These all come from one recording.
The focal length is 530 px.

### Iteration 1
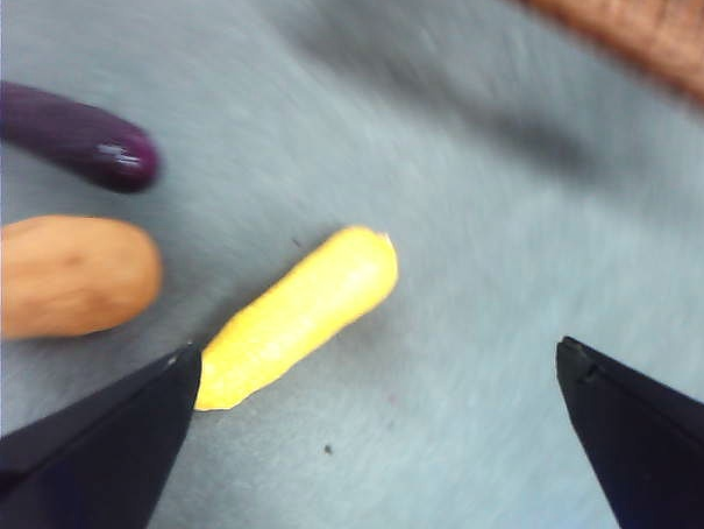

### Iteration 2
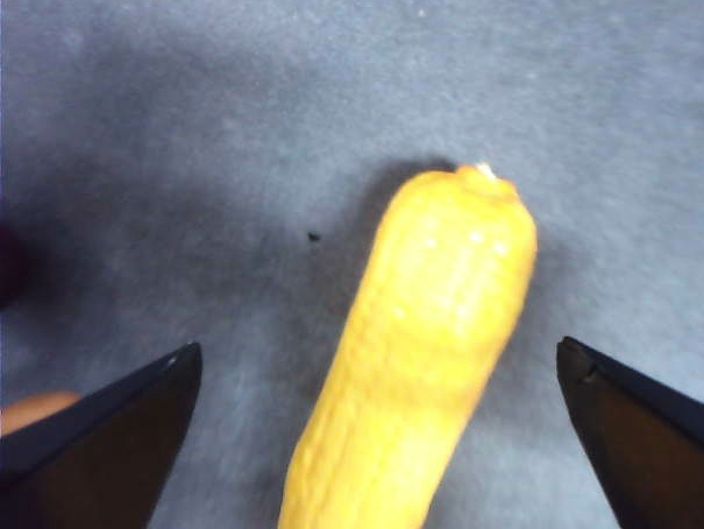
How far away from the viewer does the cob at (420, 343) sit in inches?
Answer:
4.9
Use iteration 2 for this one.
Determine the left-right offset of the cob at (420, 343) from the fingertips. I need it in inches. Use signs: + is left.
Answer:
-0.4
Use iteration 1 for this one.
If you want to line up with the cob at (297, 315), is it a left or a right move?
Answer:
left
